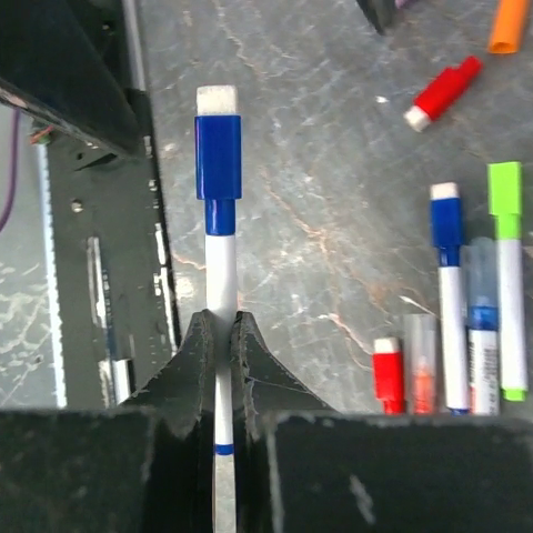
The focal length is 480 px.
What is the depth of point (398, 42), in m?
0.26
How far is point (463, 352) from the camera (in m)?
0.22
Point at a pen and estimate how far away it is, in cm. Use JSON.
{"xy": [503, 171], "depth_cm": 21.6}
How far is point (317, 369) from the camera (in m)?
0.27
